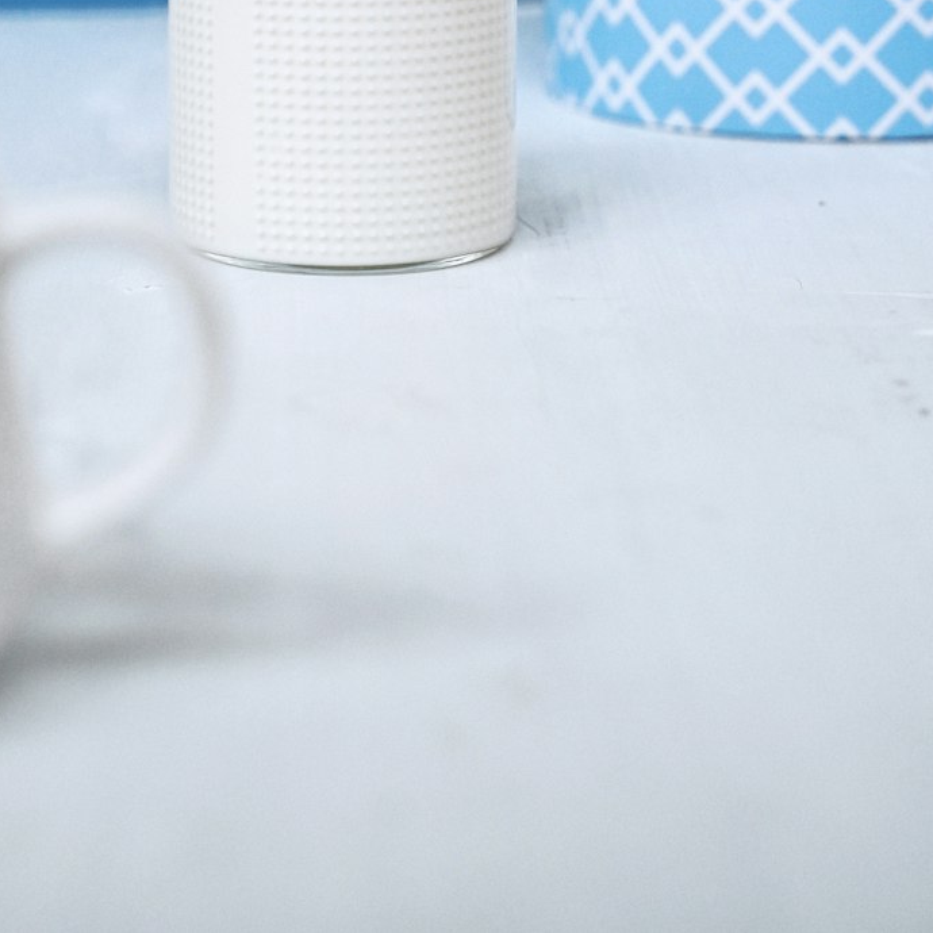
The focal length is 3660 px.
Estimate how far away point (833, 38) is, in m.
0.825
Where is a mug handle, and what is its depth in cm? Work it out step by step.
Position in the image: (198, 383)
Edges: (104, 196), (141, 509)
Span in pixels = √((141 − 104)² + (509 − 196)²) = 315 px
Actual span ≈ 4.6 cm
Depth = focal length × actual span ÷ span in pixels = 3660 × 4.6 ÷ 315 = 53.4 cm
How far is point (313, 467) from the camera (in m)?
0.610
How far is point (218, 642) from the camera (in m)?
0.549
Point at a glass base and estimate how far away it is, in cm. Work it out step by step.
Position in the image: (353, 269)
Edges: (207, 257), (507, 241)
Span in pixels = √((507 − 207)² + (257 − 241)²) = 300 px
Actual span ≈ 5.9 cm
Depth = focal length × actual span ÷ span in pixels = 3660 × 5.9 ÷ 300 = 72.0 cm
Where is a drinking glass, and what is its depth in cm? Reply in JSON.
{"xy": [341, 12], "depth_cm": 70.2}
